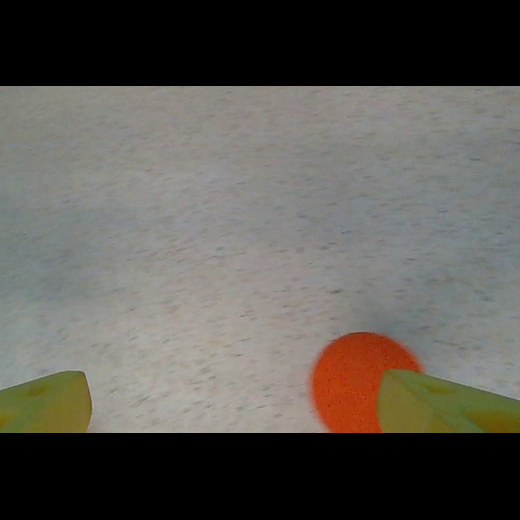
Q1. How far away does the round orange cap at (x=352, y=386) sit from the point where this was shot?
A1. It's roughly 0.167 metres from the lens.

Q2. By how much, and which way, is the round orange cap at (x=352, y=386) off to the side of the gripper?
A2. 0.054 metres right or so.

